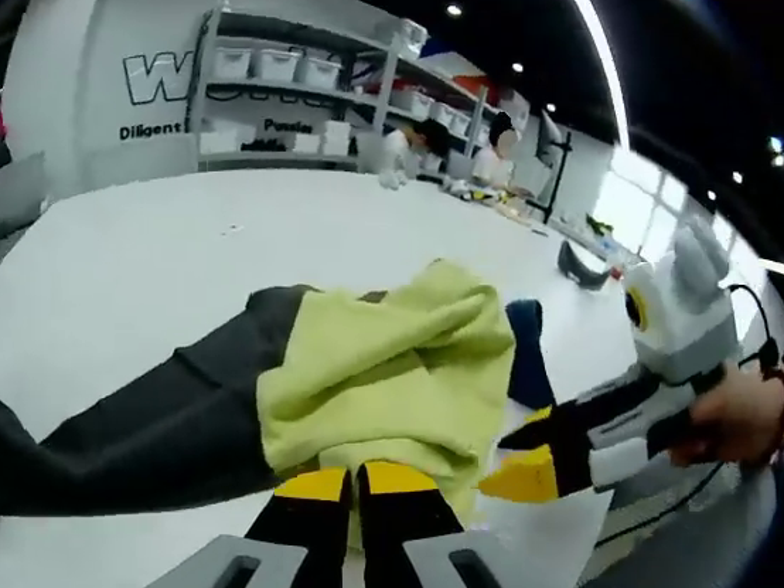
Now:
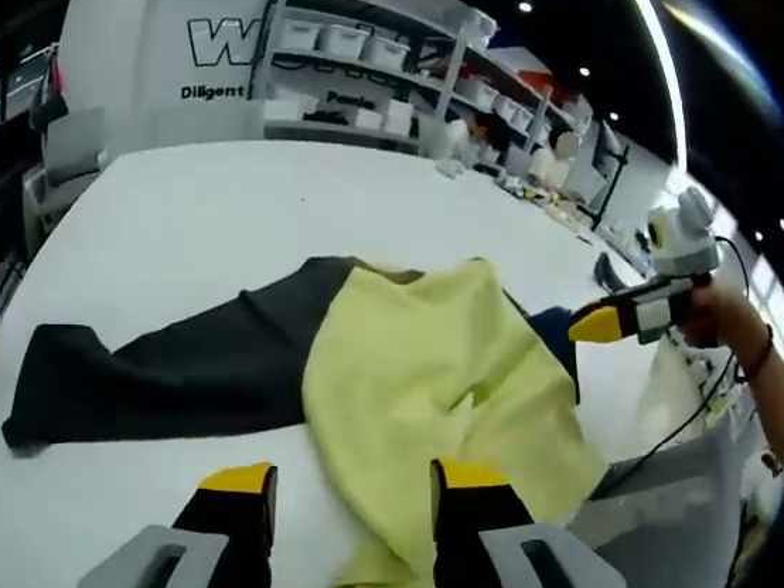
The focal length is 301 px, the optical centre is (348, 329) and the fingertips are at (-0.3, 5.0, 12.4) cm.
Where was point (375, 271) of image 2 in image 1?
[325, 297]
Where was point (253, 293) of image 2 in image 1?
[190, 348]
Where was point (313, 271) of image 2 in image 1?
[260, 307]
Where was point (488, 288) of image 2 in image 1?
[460, 288]
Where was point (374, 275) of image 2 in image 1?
[328, 300]
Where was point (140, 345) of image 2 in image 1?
[69, 429]
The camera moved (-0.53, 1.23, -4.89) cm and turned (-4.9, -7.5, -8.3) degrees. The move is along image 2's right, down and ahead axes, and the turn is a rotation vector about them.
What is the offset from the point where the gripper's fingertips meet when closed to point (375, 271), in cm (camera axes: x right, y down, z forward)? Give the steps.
Same point in image 1: (325, 297)
Lens distortion: small
Without the rotation = (325, 297) rotated by (4.9, 7.5, 8.3) degrees = (371, 271)
Shift in x = 371 − 375 = -4 px, too small to triangulate
Depth ≈ 35.3 cm
Right of the camera = (x − centre x) × depth / focal length = (375 − 348) × 35.3 / 301 = 3.2 cm
Down from the camera = (y − centre y) × depth / focal length = (271 − 329) × 35.3 / 301 = -6.8 cm
From the fingertips = (right, down, depth) − fingertips = (3.2, -6.8, 35.3) − (-0.3, 5.0, 12.4) = (3.5, -11.8, 22.9) cm
If I closed now, would that point be between the fingertips? no
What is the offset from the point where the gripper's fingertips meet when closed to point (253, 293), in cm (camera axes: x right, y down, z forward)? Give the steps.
Same point in image 1: (190, 348)
Lens distortion: too large to triangulate
Depth ≈ 29.3 cm
Right of the camera ≈ -9.7 cm
Down from the camera ≈ -3.7 cm
From the fingertips = (right, down, depth) − fingertips = (-9.7, -3.7, 29.3) − (-0.3, 5.0, 12.4) = (-9.4, -8.7, 16.9) cm
If I closed now, would that point be between the fingertips? no
